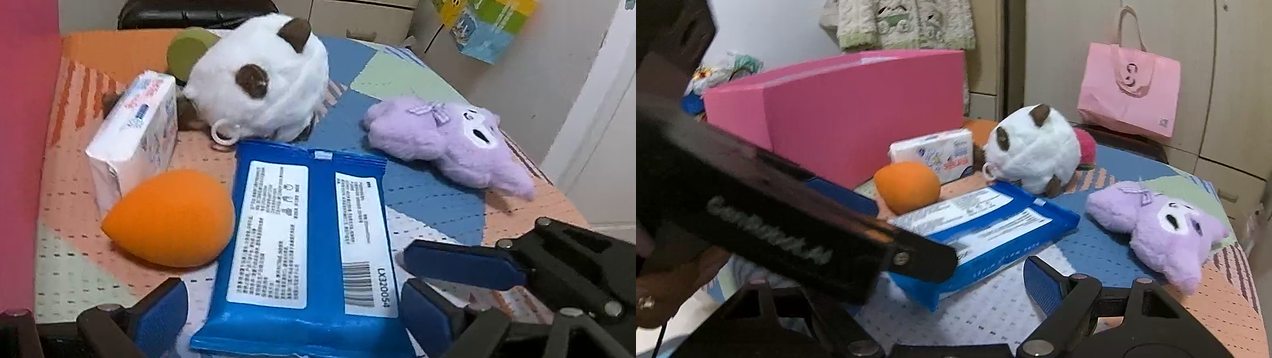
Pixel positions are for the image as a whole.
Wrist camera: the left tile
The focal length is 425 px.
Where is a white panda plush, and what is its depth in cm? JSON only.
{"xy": [264, 81], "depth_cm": 21.2}
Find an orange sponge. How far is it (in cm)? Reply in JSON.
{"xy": [171, 219], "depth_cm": 15.4}
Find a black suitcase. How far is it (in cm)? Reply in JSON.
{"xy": [196, 5], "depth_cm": 81.2}
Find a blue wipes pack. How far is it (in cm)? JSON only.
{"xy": [307, 244], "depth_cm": 18.0}
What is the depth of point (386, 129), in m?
0.25
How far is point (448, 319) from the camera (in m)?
0.10
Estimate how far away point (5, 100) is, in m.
0.13
